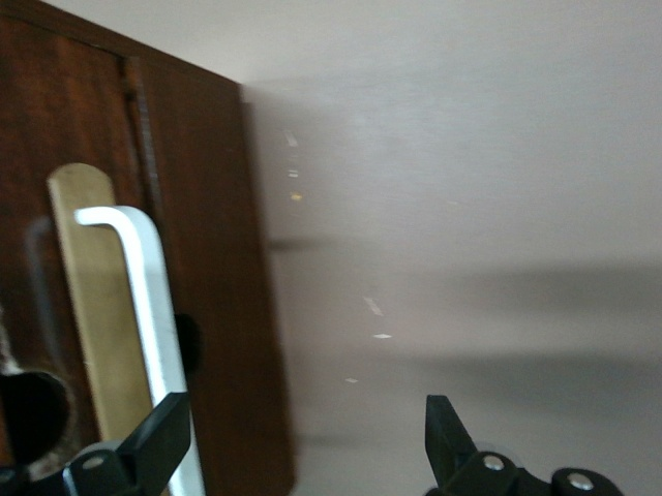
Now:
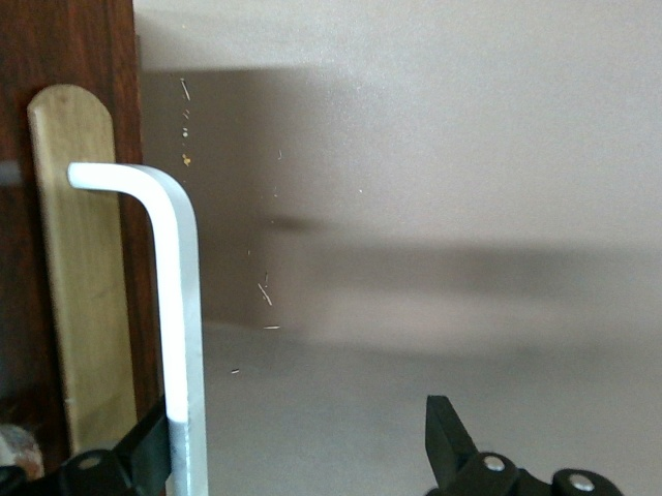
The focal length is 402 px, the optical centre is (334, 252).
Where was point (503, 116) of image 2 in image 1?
[580, 114]
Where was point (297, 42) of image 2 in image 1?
[381, 84]
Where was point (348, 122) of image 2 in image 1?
[433, 143]
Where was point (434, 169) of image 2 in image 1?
[519, 173]
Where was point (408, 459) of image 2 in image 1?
[528, 457]
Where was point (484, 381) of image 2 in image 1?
[599, 372]
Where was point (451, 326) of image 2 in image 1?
[556, 318]
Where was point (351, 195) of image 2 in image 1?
[443, 207]
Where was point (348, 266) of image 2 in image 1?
[447, 271]
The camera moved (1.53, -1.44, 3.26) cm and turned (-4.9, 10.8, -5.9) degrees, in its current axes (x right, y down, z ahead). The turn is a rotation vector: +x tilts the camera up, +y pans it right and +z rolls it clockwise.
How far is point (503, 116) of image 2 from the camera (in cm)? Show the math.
Match in image 1: (580, 114)
Lens distortion: small
Without the rotation = (580, 114) rotated by (4.9, -10.8, 5.9) degrees = (504, 110)
Disparity in y = 110 − 116 = -6 px, too small to triangulate
Estimated depth ≈ 21.6 cm
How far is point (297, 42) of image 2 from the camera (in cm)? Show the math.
Match in image 1: (381, 84)
Lens distortion: small
Without the rotation = (381, 84) rotated by (4.9, -10.8, 5.9) degrees = (325, 46)
Disparity in x = 325 − 297 = 28 px
Pixels from centre = 325 − 334 = -9 px
Depth = (focal length × move right − pixels from centre × move ahead) ÷ disparity = (402 × 1.53 − (-9) × 3.26) ÷ 28 = (615.06 − (-29.34)) ÷ 28 = 644.4 ÷ 28 = 23.0 cm
